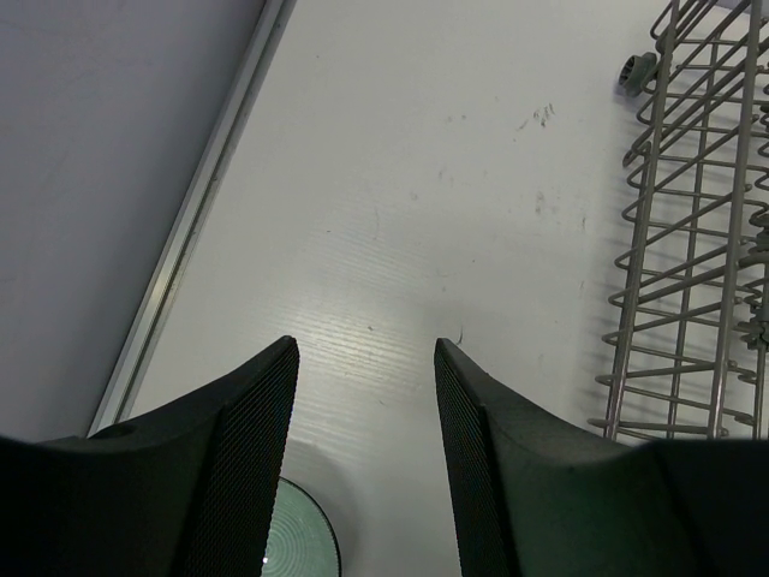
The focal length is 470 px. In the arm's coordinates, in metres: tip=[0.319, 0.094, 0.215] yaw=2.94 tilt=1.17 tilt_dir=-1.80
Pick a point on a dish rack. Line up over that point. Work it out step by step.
Dish rack: at (690, 341)
Where the gripper would land: (362, 394)
Offset right in the picture ≈ 0.256 m
Offset up in the picture ≈ 0.042 m
Picture right, in the arm's axes = (cos(yaw), sin(yaw)) = (cos(2.94), sin(2.94)) = (-0.980, 0.200)
Picture up, in the arm's axes = (-sin(yaw), cos(yaw)) = (-0.200, -0.980)
Move = offset right × picture right + offset up × picture up = 0.256 × (-0.980, 0.200) + 0.042 × (-0.200, -0.980) = (-0.259, 0.010) m
Target = tip + move = (0.319, 0.094) + (-0.259, 0.010) = (0.060, 0.104) m
Distance to move = √((-0.259)² + 0.010²) = 0.259 m
Lined up to begin with (within 0.02 m)? 0.259 ≥ 0.02, so no
